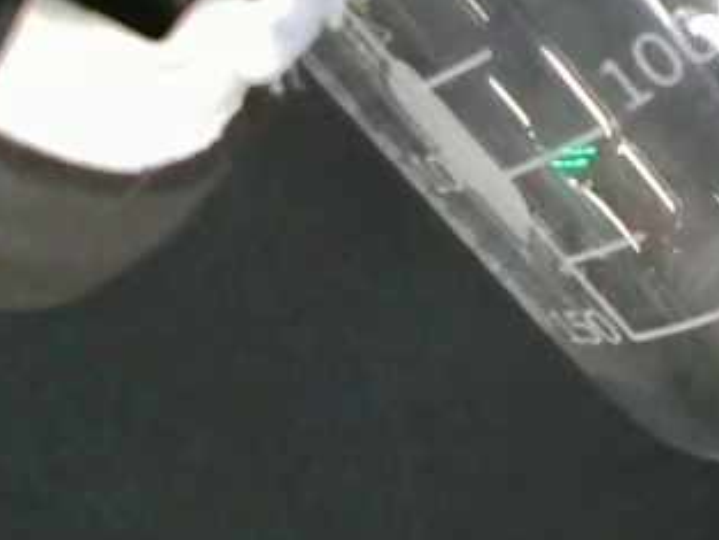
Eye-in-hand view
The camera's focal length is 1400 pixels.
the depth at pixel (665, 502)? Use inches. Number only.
12.0
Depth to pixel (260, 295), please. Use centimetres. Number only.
26.2
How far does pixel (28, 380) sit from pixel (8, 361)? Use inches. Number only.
0.2
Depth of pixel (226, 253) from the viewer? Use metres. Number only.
0.259
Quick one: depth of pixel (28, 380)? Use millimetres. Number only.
245
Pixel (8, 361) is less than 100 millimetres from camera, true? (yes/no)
No
